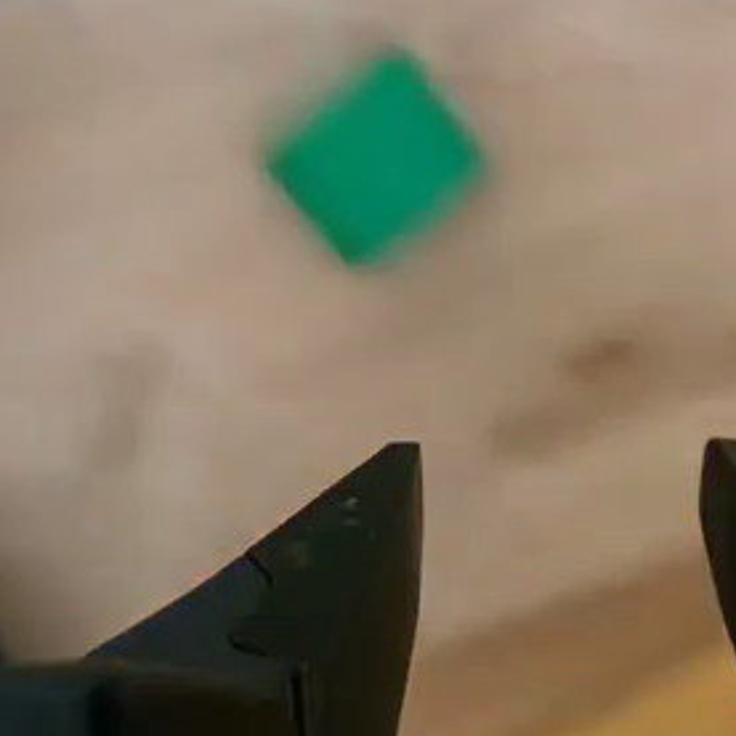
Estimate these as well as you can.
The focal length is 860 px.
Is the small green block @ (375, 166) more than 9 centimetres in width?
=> No
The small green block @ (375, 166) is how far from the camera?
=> 6.8 inches
